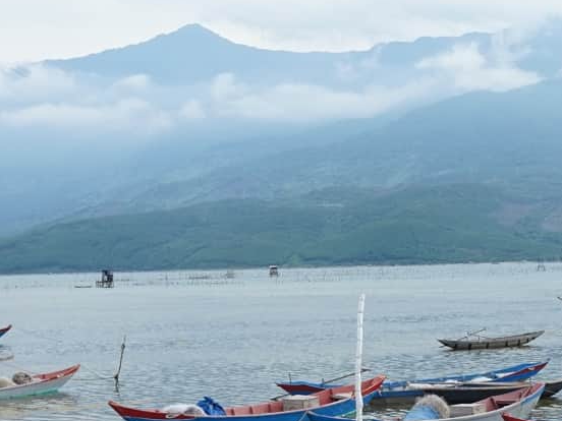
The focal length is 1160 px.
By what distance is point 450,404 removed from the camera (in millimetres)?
43245

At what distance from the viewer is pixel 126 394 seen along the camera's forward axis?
5737cm

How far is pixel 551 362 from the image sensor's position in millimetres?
66854

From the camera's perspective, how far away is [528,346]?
78.4 metres

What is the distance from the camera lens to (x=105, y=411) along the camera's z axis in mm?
50076

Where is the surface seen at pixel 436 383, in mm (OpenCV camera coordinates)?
(6056, 6751, 44543)

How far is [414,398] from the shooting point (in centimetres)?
4229

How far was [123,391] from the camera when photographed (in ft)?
193

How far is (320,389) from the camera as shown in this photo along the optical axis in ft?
146

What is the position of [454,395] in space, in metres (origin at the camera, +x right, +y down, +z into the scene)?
(6.57, 6.99, 43.22)

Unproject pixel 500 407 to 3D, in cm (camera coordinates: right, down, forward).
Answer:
(743, 668, 3860)

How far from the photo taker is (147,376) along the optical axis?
65.6 m
